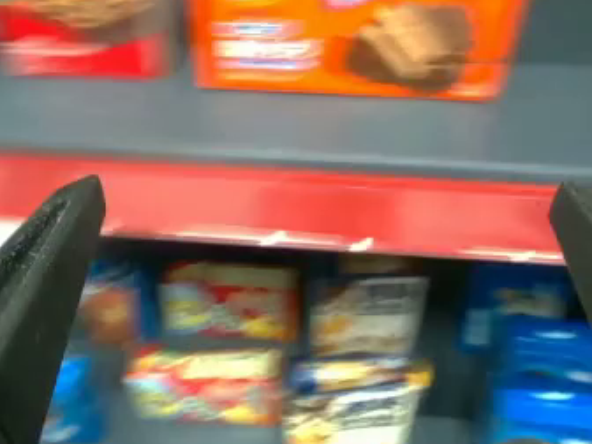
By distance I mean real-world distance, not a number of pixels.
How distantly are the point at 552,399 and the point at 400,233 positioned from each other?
0.994ft

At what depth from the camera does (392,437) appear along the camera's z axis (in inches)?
20.04

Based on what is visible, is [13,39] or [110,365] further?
[110,365]

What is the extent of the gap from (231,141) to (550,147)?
6.74 inches

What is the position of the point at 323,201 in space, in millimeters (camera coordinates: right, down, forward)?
(14, -11, 303)

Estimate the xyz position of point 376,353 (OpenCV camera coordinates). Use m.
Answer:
(0.082, 0.134, 0.588)

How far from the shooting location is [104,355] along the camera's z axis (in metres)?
0.657

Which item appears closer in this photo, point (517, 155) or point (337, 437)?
point (517, 155)

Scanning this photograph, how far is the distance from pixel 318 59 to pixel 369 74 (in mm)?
31

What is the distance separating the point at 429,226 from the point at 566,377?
0.312 metres

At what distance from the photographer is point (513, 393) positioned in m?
0.513

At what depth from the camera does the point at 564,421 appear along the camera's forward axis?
0.500 metres

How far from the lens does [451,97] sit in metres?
0.340

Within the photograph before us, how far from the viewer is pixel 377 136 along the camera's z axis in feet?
1.031

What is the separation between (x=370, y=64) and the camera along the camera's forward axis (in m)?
0.332

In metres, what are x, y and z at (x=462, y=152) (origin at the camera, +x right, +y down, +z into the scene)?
(0.087, -0.037, 0.305)

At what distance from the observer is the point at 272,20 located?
321 mm

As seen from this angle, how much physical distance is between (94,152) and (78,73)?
0.267ft

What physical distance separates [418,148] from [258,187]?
0.285ft

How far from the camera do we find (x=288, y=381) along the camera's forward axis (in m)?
0.572

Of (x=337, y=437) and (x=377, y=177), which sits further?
(x=337, y=437)
